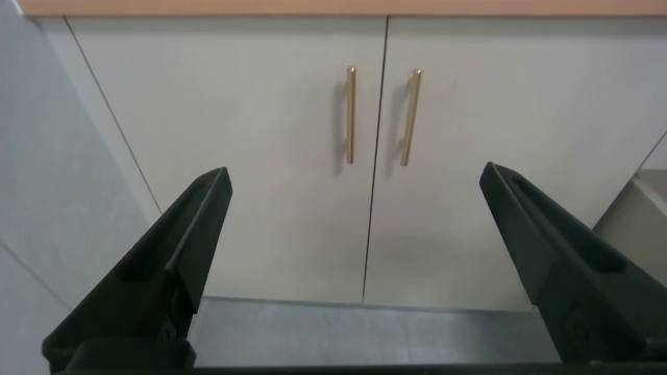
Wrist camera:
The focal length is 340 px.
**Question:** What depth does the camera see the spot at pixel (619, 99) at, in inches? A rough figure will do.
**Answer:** 16 inches

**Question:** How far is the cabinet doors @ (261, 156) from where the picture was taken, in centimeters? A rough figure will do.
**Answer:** 49 centimeters

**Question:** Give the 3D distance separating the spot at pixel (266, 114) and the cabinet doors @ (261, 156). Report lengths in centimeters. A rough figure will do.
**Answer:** 7 centimeters

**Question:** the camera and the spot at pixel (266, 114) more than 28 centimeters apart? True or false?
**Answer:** true

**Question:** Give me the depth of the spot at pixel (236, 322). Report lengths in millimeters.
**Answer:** 820 millimeters

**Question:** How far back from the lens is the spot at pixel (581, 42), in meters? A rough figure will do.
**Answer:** 0.35 meters

